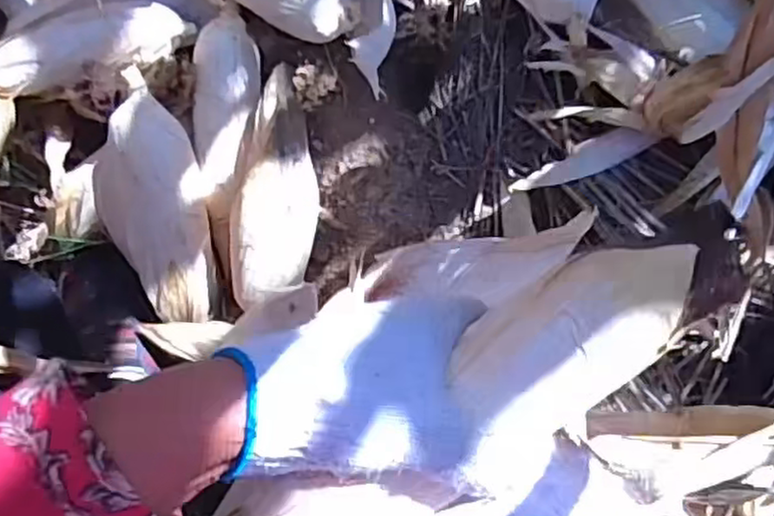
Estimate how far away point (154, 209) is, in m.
0.556
